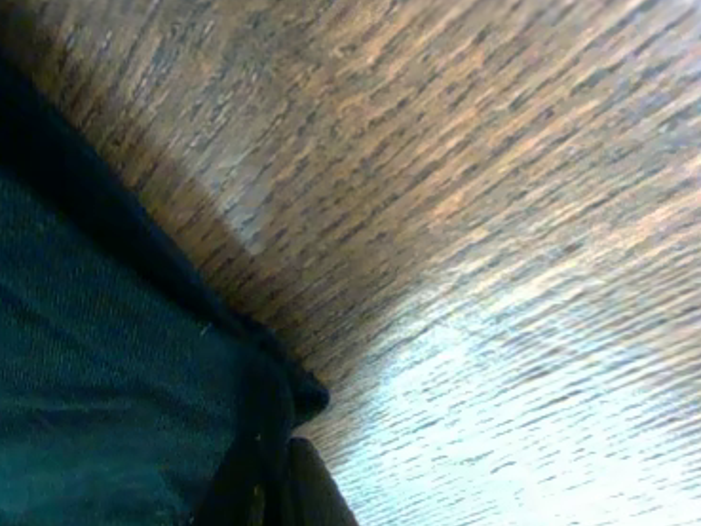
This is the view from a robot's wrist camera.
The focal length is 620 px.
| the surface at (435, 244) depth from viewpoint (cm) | 7.0 |
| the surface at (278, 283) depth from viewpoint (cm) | 7.8 |
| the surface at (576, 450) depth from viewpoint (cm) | 9.3 |
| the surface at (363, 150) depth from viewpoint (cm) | 6.3 |
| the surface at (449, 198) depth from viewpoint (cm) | 6.5 |
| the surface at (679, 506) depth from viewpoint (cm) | 9.8 |
